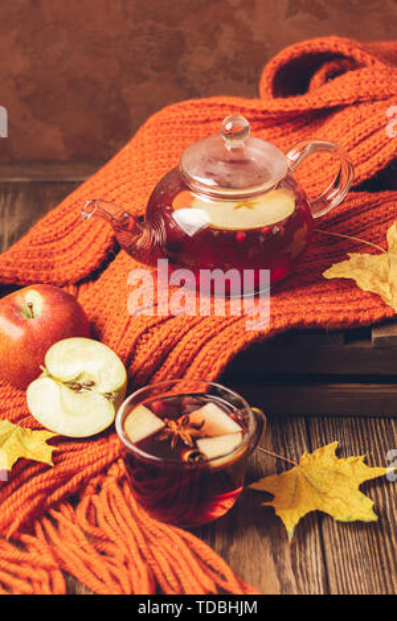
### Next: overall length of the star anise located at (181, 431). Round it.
Measured along its longest side, the star anise located at (181, 431) is about 3 centimeters.

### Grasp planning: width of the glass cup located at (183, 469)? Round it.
Side to side, the width of the glass cup located at (183, 469) is about 9 centimeters.

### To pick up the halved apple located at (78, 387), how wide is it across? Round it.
Measured across, the halved apple located at (78, 387) comes to 7 centimeters.

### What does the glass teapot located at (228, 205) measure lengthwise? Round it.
The longest measurement of the glass teapot located at (228, 205) is around 19 centimeters.

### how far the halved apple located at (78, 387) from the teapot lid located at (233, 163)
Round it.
The distance separating the halved apple located at (78, 387) and the teapot lid located at (233, 163) is roughly 19 centimeters.

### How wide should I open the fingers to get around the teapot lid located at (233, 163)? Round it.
The width across the teapot lid located at (233, 163) works out to 7 centimeters.

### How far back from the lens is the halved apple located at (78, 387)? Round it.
The halved apple located at (78, 387) appears at a camera distance of 80 centimeters.

